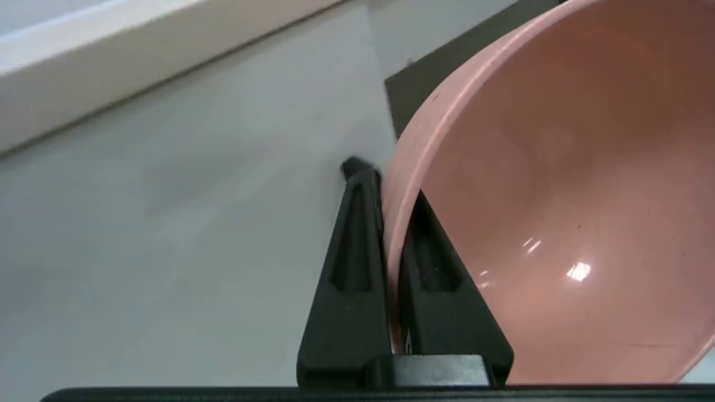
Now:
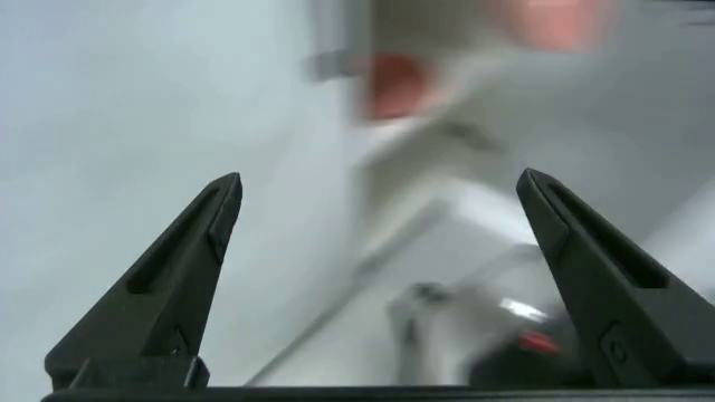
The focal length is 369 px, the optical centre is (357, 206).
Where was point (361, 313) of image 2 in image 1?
out of view
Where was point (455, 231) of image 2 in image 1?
hidden
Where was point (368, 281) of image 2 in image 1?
out of view
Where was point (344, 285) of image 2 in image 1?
out of view
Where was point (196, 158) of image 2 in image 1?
out of view
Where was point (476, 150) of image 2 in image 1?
hidden
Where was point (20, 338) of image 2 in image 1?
out of view
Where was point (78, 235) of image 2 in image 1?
out of view
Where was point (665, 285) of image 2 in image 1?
on the gripper
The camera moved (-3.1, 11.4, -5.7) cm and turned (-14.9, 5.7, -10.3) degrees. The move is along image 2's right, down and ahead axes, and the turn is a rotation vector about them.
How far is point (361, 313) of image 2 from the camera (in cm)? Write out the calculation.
Match in image 1: out of view, so can't triangulate
Depth by eye ~ 77.3 cm
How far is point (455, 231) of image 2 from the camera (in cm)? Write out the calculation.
Match in image 1: hidden, so can't triangulate
Depth by eye ~ 89.1 cm
